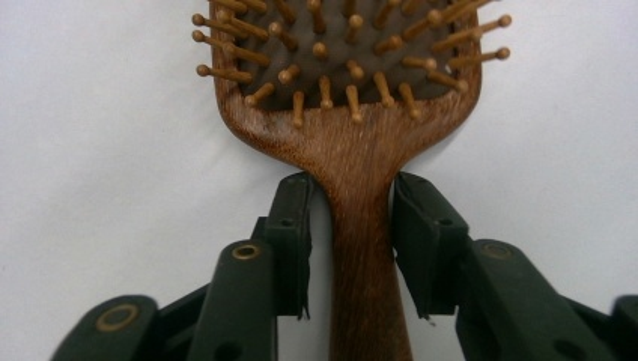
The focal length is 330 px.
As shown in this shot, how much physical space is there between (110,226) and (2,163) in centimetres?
4.6

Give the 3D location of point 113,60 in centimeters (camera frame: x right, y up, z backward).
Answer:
(-7.4, 4.3, -11.7)

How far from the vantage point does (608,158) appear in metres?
0.111

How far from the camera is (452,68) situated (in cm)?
9.0

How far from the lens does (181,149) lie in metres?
0.114

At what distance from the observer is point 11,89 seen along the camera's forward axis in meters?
0.117

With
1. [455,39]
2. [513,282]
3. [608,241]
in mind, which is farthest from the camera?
[608,241]

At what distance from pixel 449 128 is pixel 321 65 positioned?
40 millimetres

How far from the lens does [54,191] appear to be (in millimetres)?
113

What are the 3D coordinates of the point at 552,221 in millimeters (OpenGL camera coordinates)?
(79, -14, -110)

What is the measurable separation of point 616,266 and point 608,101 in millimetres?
57

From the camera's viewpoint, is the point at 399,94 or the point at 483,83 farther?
the point at 483,83

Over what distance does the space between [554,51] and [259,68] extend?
0.340 ft

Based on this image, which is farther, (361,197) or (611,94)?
(611,94)

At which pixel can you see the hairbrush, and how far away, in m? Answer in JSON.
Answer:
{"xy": [360, 142], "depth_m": 0.091}

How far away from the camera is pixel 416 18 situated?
0.284 feet

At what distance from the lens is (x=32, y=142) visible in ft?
0.378

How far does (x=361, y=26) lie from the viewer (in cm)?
8.6
